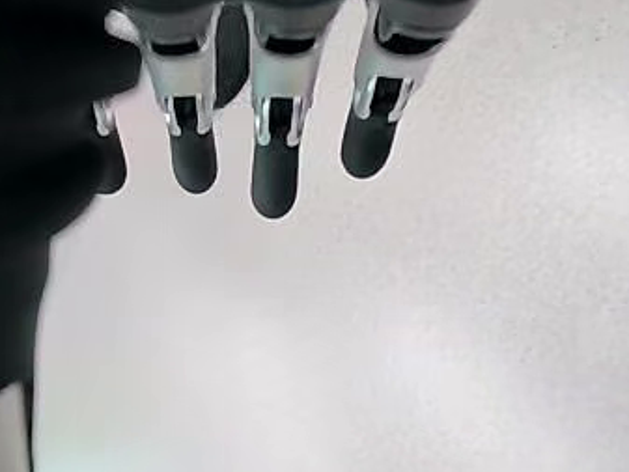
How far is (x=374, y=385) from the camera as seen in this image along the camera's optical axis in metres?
0.748

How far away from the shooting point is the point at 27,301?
0.201 feet

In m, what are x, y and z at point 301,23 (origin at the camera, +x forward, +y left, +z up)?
(0.125, 0.003, 0.042)

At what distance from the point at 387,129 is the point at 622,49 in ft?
1.825

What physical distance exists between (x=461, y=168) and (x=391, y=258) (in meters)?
0.129

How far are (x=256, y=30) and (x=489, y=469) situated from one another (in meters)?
0.599

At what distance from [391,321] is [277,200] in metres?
0.580

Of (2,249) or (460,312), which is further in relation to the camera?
(460,312)

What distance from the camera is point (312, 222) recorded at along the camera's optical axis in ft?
2.909

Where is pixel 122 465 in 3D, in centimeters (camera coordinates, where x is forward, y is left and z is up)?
(118.3, 41.2, -49.9)

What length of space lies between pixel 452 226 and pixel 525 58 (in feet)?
0.602

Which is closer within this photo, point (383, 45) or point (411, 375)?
point (383, 45)

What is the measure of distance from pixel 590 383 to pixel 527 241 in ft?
0.496

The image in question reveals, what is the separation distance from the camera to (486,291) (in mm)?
674

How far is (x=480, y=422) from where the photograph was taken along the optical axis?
646 mm

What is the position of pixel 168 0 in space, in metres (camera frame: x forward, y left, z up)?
(0.093, 0.022, 0.036)

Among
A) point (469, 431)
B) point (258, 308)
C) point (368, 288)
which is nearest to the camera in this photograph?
point (469, 431)

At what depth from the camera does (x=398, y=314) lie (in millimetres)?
745

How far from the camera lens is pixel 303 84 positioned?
157 mm

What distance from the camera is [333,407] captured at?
0.786 meters

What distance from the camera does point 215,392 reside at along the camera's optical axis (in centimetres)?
97.8

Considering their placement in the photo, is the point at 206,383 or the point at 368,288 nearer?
the point at 368,288

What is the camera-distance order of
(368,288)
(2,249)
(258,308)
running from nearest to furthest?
(2,249) < (368,288) < (258,308)
